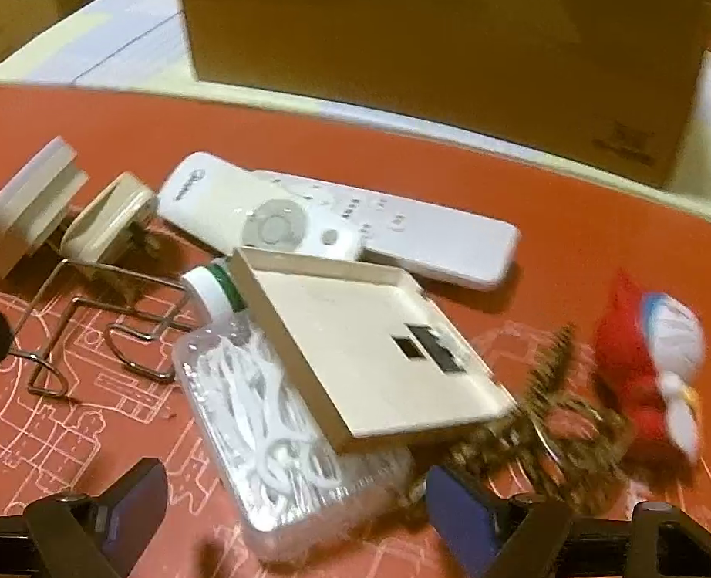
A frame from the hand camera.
> Tell me the distance from the camera to the spot at x=232, y=536. A rough figure will do.
7 inches
> In terms of depth, which comes first from the camera: the spot at x=170, y=57 or the spot at x=540, y=243?
the spot at x=540, y=243
> Would you say the spot at x=255, y=17 lies more than 30 inches from where the camera is? Write 1 for yes and 0 for no.
0
> depth from camera for the spot at x=397, y=230
A rough figure will do.
10 inches
> checking depth order, the spot at x=508, y=264 or the spot at x=646, y=574 nearer the camera?
the spot at x=646, y=574
> Give an estimate of the distance between the spot at x=232, y=536 and the spot at x=170, y=57. A rough figure will do.
16 inches
> In the actual world, the spot at x=255, y=17 is how far from the spot at x=540, y=243? A rough figure will do.
9 inches
> How much is the distance from the spot at x=646, y=574 to the spot at x=508, y=264? A rough figure will do.
9 inches
